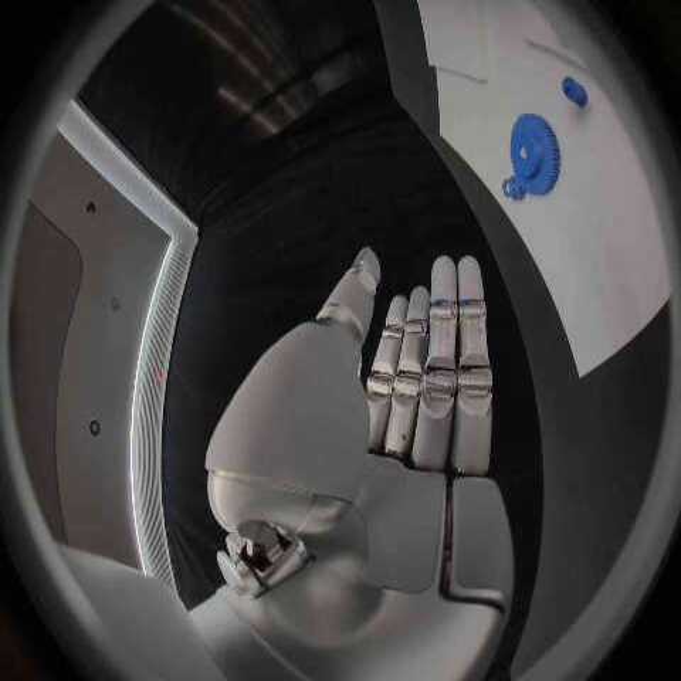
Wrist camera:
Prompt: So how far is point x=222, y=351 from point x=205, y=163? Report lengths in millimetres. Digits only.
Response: 1128

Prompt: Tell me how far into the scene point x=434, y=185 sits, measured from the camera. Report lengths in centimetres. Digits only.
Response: 65.0

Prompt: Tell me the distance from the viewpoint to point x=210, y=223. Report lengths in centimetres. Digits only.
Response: 129.3

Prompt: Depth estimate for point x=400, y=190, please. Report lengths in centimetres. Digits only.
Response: 69.9

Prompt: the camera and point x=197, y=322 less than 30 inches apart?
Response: no

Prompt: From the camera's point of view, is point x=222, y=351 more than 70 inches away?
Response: no

